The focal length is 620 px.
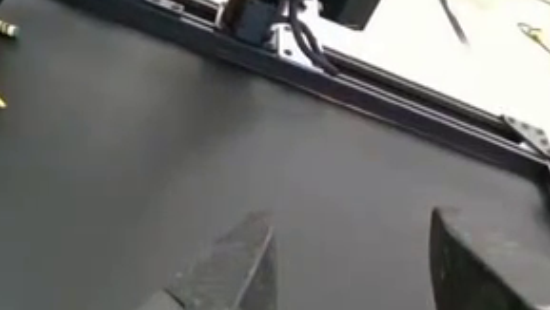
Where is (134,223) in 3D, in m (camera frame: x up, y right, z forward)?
(-0.044, -0.090, 0.400)

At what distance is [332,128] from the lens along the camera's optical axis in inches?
23.15

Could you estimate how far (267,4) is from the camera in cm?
58.7

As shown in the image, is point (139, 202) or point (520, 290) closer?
point (520, 290)

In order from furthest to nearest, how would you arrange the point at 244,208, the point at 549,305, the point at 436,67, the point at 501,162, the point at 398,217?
the point at 436,67, the point at 501,162, the point at 398,217, the point at 244,208, the point at 549,305

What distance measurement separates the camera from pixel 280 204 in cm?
47.3

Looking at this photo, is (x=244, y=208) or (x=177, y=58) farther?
(x=177, y=58)

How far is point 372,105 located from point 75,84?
29.8 centimetres

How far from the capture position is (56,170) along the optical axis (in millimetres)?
407

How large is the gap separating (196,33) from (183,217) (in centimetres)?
23.2

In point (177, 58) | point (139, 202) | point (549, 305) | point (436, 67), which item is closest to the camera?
point (549, 305)

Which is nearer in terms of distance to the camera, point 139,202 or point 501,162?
point 139,202

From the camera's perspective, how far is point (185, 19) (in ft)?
1.946

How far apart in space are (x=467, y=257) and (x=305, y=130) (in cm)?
48.1

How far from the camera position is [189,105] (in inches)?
20.58

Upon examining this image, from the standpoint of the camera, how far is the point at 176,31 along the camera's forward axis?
1.930ft

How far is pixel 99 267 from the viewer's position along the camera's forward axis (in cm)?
36.4

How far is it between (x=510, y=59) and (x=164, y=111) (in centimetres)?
356.5

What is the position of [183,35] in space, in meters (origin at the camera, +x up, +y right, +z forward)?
(0.115, -0.087, 0.590)

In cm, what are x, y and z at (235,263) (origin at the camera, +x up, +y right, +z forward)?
(-1.5, -0.5, 8.5)

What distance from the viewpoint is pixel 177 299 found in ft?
0.245

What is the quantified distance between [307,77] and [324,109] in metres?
0.038

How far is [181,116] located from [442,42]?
10.346 ft
